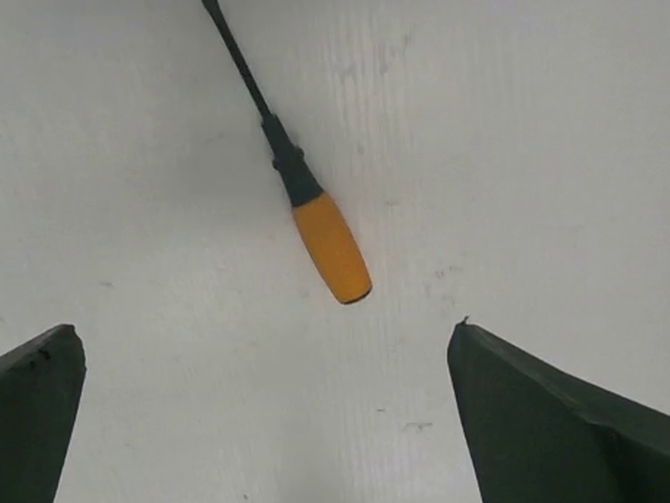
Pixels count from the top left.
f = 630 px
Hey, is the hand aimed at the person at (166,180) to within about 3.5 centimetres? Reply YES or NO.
I don't see the person anywhere in the frame.

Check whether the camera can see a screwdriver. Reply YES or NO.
YES

